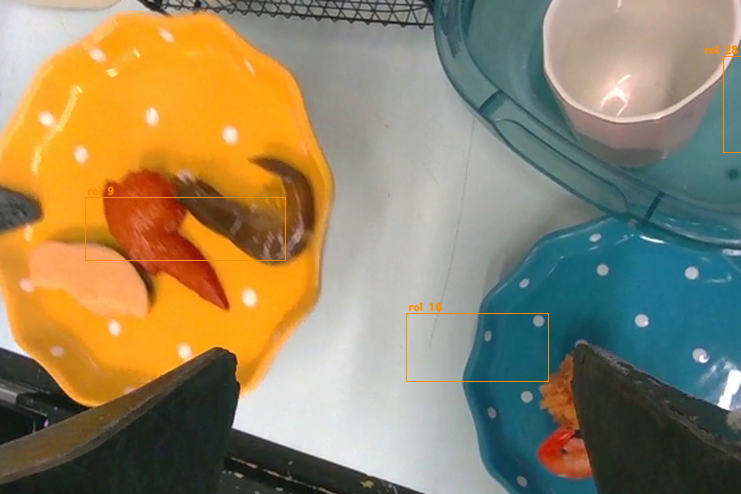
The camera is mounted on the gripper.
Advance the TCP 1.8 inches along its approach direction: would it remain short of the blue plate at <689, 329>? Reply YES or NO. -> YES
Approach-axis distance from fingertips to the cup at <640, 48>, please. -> around 8.9 inches
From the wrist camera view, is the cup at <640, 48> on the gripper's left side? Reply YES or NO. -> NO
